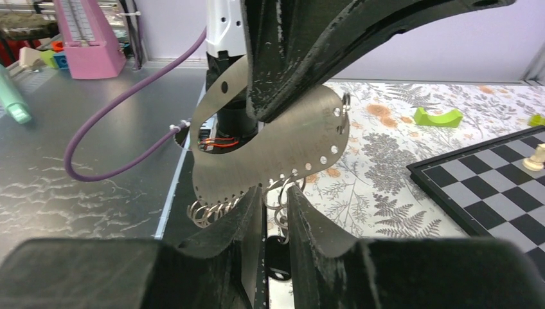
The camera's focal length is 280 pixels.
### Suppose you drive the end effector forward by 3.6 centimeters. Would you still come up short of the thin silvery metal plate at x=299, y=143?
no

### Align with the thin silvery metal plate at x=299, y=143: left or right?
right

